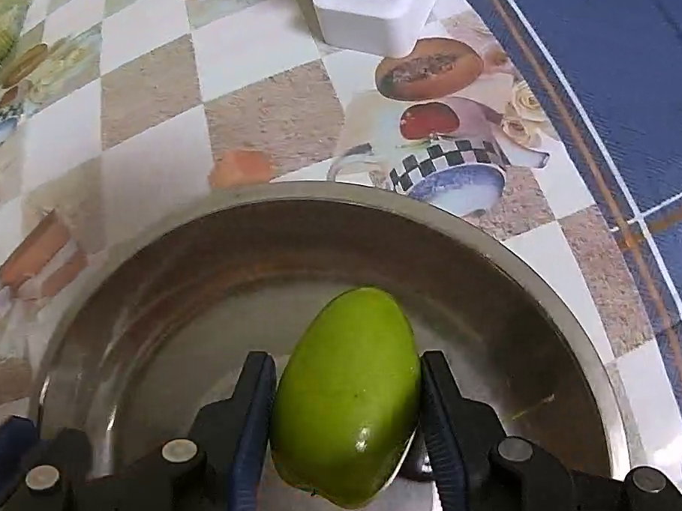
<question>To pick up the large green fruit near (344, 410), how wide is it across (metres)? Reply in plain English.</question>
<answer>Width-wise, the large green fruit near (344, 410) comes in at 0.035 metres.</answer>
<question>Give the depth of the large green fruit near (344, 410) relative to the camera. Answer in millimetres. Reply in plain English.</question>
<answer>The large green fruit near (344, 410) lies at roughly 101 millimetres from the camera.</answer>
